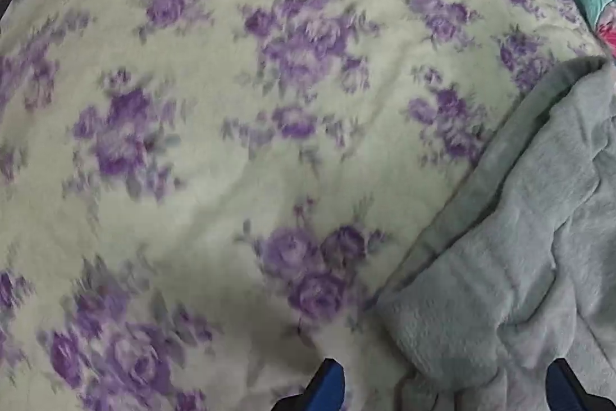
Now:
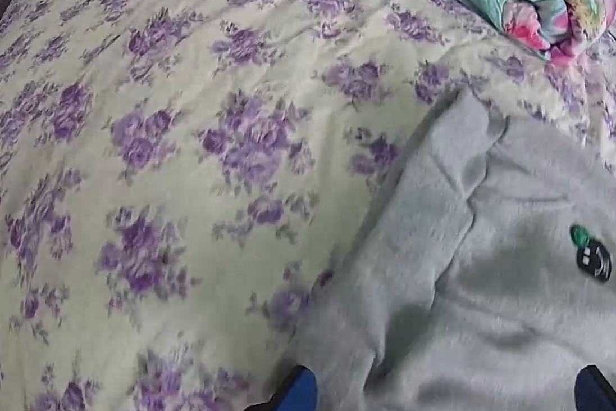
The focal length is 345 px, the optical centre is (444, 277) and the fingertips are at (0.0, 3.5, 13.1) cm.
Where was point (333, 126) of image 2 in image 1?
[403, 55]
